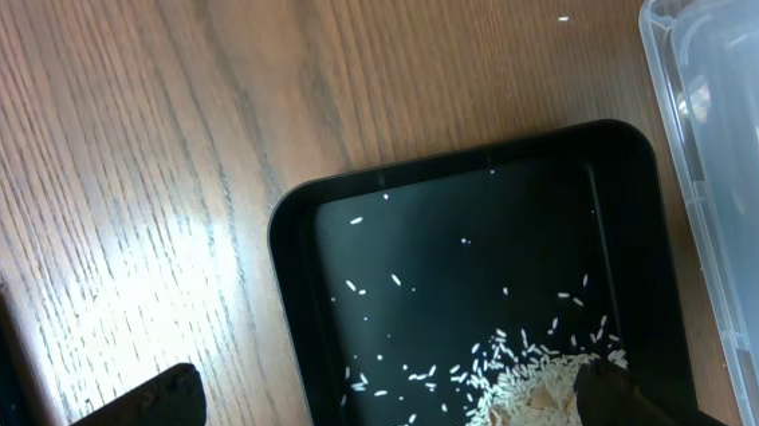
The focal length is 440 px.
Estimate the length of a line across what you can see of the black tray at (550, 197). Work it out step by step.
Real size ~ 19.0 cm
Opposite edges: (289, 329), (669, 259)
Size in pixels = sqrt((669 - 289)**2 + (329 - 259)**2) = 386 px
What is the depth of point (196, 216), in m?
0.23
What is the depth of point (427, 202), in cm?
23.9
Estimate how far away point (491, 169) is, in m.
0.24
